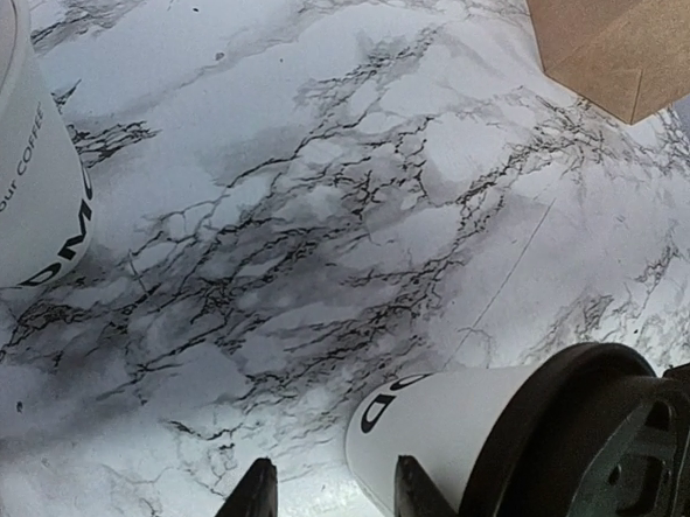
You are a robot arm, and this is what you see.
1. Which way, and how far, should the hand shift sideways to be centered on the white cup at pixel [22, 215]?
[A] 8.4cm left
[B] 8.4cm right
A
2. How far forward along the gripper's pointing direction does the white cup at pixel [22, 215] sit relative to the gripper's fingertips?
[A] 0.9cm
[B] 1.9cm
B
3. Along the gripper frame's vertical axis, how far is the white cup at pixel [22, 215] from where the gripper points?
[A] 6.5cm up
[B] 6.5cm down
A
